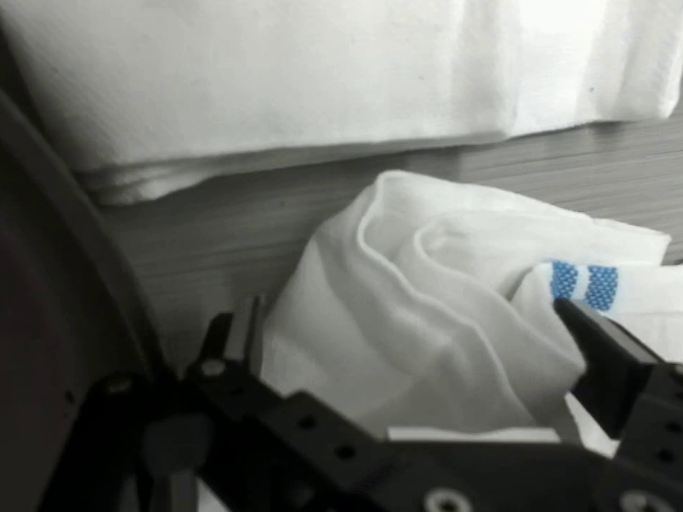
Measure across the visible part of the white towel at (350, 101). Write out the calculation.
True span ≈ 18.6 cm
Endpoints: (36, 101), (676, 101)
Span in the image = 676 - 36 = 640 px
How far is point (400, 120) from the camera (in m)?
0.148
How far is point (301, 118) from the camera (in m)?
0.140
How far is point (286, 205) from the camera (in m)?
0.169
